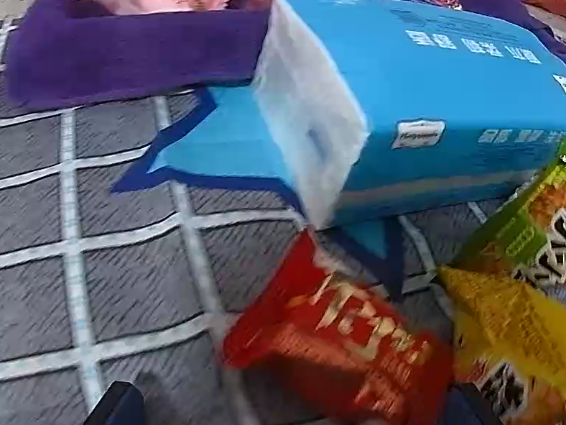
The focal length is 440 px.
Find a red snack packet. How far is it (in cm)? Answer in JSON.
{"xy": [345, 338], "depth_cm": 11.4}
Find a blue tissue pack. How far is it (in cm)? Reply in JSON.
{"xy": [416, 102], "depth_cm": 12.7}
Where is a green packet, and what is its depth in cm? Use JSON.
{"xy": [539, 231], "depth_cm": 13.1}
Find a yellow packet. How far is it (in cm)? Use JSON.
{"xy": [539, 359], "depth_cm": 10.2}
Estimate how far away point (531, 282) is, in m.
0.138
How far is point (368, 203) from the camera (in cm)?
15.6
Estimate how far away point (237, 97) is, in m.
0.191
